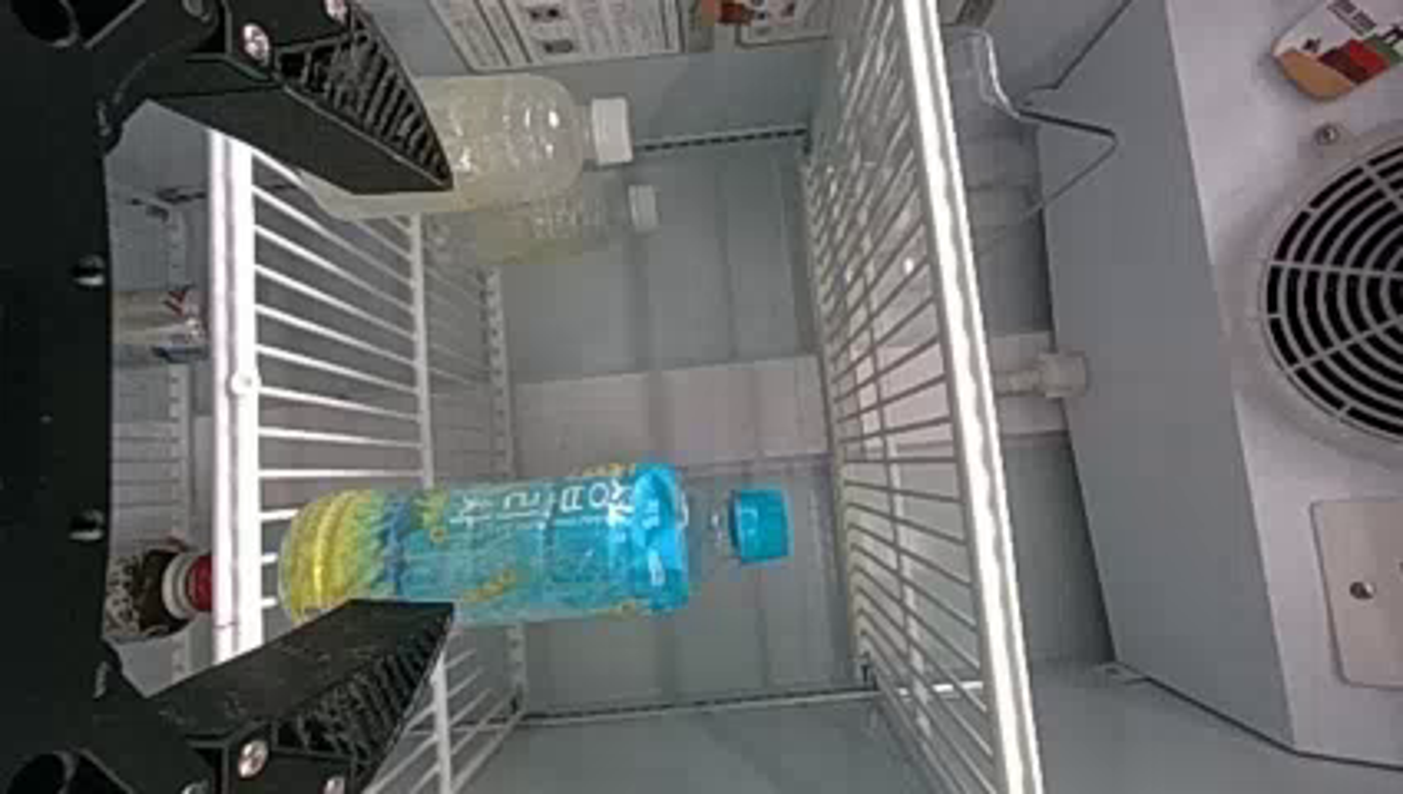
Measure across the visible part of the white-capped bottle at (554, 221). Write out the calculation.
Actual size: about 14.5 cm
Edges: (448, 253), (655, 192)
Size in the image = sqrt((655 - 448)^2 + (253 - 192)^2) = 216 px
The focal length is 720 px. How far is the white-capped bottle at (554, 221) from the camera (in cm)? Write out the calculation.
Depth = focal length * actual size / size in the image = 720 * 14.5 / 216 = 48.3 cm
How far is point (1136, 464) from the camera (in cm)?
50.5
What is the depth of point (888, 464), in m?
0.44
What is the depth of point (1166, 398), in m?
0.47
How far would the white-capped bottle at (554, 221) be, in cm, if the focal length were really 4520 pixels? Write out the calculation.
Depth = focal length * actual size / size in the image = 4520 * 14.5 / 216 = 303.4 cm
